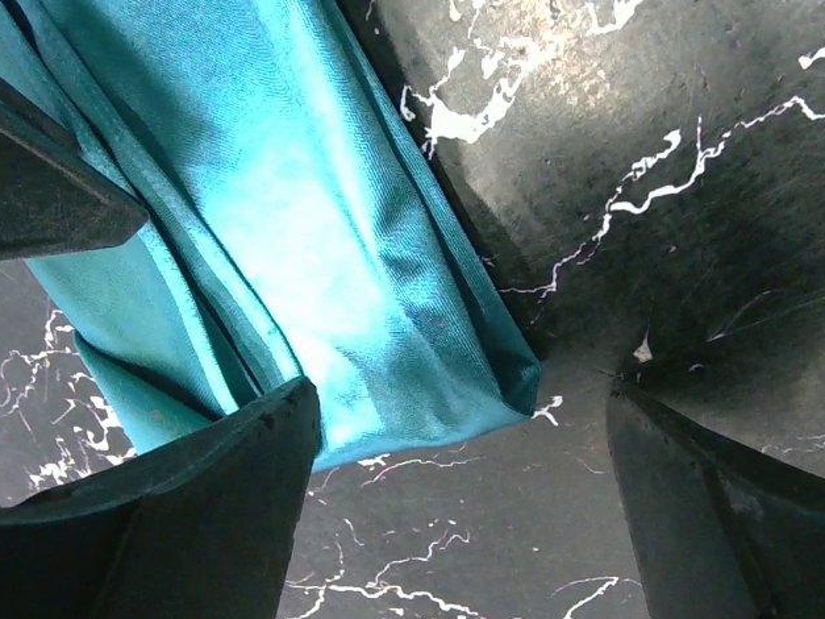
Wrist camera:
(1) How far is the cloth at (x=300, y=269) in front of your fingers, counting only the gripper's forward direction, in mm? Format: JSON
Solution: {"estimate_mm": 36}
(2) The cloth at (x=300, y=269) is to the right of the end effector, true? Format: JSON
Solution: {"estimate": false}
